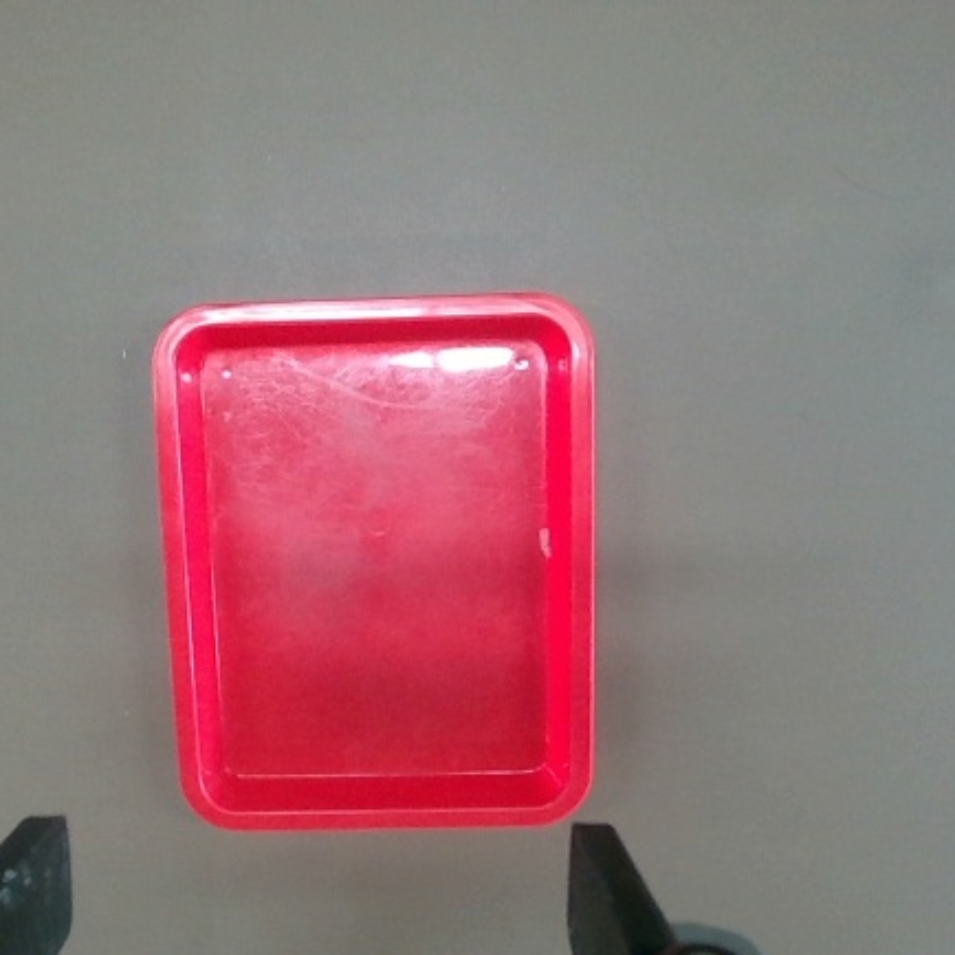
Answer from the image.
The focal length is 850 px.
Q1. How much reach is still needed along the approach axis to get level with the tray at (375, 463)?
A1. 0.391 m

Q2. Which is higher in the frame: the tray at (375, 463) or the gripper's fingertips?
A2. The tray at (375, 463)

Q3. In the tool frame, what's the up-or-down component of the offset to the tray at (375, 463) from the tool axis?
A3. Up: 0.059 m

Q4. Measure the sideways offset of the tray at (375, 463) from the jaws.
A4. Right: 0.009 m

